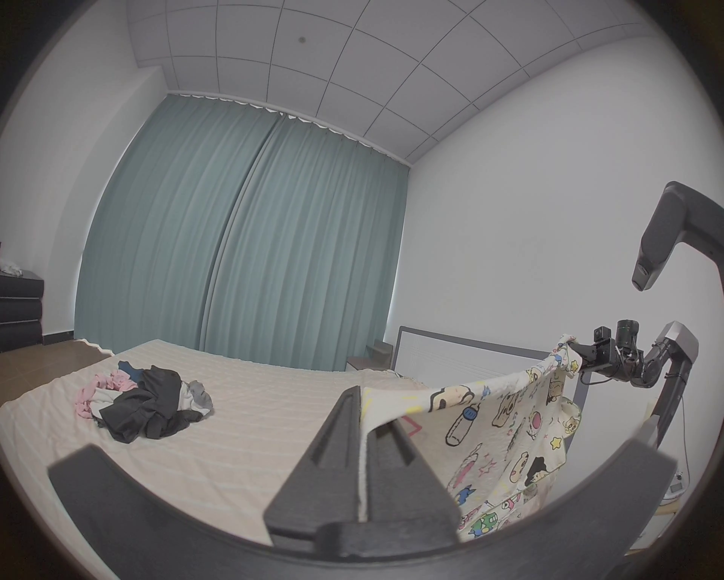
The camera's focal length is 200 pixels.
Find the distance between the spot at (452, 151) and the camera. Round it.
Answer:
161 cm
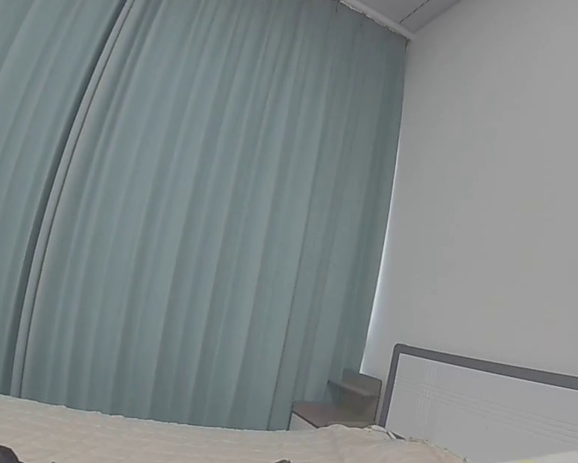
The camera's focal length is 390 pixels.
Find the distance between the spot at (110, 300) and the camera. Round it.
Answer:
159 cm
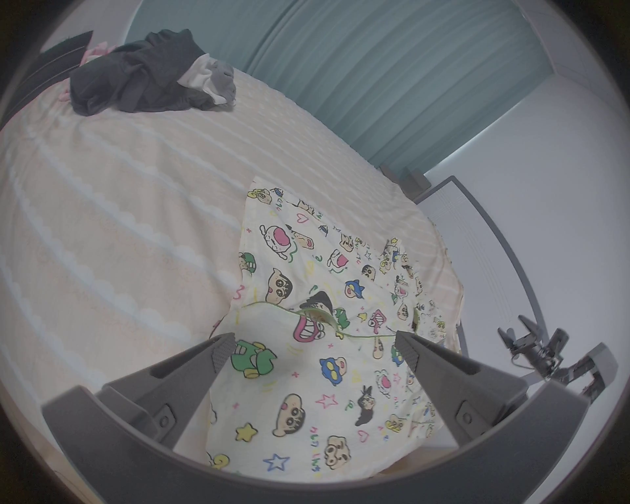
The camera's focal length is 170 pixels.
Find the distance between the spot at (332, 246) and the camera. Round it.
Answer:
31 cm
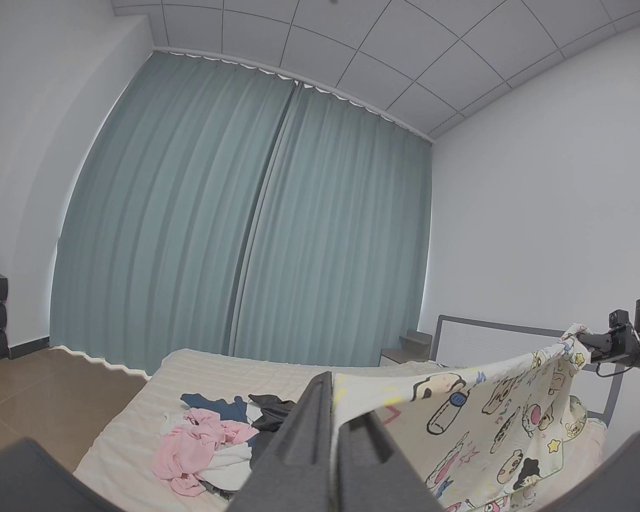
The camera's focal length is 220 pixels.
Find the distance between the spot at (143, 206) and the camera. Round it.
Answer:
141 cm
